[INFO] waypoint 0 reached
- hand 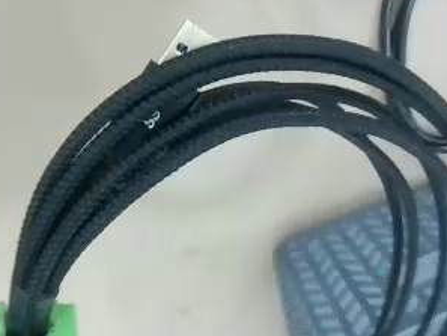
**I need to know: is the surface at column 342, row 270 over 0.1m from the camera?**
Yes.

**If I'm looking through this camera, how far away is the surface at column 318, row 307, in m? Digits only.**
0.325

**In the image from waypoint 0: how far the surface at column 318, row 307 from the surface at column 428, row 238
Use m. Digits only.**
0.090

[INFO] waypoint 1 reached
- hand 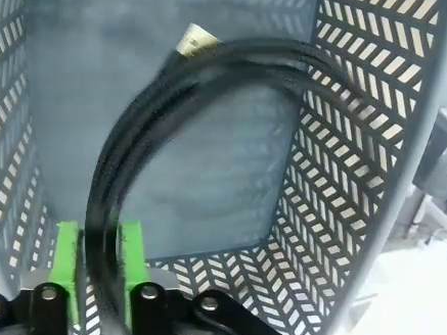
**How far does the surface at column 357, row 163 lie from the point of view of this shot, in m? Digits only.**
0.233

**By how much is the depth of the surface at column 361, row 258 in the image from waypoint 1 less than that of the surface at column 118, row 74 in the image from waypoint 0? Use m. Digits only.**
0.068

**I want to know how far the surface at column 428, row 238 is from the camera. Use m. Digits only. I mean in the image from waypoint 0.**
0.346

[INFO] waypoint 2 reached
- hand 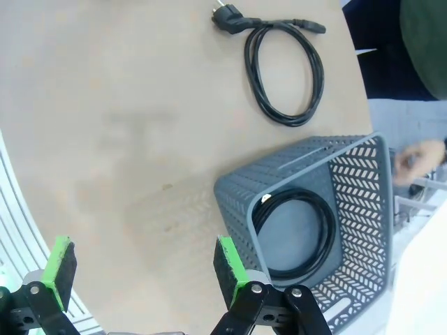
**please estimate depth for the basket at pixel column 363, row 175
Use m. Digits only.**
0.348

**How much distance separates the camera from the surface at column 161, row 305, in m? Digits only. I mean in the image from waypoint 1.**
0.092

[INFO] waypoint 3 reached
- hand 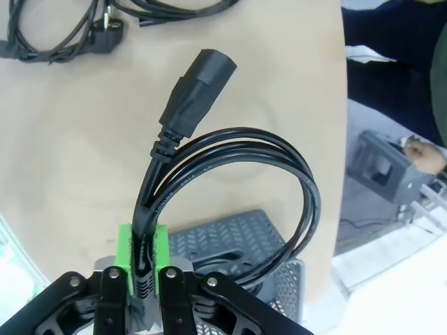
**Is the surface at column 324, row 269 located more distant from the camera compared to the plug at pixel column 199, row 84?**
Yes.

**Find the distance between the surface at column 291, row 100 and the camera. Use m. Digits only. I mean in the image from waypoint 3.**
0.320

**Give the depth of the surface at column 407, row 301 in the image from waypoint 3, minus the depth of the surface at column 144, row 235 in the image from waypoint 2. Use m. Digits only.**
0.519

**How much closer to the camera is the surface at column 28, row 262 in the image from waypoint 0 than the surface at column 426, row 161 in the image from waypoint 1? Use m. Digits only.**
1.077

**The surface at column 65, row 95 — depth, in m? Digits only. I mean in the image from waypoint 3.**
0.262

